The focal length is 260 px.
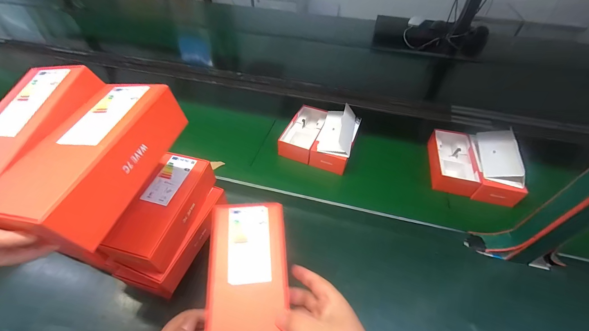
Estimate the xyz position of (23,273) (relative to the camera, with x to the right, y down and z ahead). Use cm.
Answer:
(-51.1, 20.3, 49.4)

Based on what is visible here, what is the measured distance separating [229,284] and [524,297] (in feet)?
1.773

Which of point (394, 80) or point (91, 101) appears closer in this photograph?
point (91, 101)

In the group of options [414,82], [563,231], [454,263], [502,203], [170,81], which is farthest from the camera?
[414,82]

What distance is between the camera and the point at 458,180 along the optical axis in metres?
0.617

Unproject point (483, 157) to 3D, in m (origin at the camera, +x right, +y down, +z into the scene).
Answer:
(0.461, -0.018, 0.640)

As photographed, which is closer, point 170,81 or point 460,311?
point 460,311

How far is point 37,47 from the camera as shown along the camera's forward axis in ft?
3.625

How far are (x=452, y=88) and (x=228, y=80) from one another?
1039 millimetres

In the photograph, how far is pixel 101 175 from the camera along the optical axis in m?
0.240

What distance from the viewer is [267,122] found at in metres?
0.827

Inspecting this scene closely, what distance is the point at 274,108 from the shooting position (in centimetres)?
144.0

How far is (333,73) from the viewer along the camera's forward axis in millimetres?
1446

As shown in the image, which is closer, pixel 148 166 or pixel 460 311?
pixel 148 166

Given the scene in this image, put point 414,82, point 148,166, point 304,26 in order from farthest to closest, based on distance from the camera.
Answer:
point 304,26 > point 414,82 > point 148,166

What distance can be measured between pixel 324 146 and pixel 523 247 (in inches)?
17.02

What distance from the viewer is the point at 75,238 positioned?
222 mm

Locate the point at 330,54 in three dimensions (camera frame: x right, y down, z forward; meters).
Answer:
(0.192, -0.598, 1.408)

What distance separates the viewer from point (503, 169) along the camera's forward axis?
0.593m

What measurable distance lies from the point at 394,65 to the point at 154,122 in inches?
52.89

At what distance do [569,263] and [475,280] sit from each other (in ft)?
0.638

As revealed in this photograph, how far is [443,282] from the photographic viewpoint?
488mm

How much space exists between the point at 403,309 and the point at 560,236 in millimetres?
287
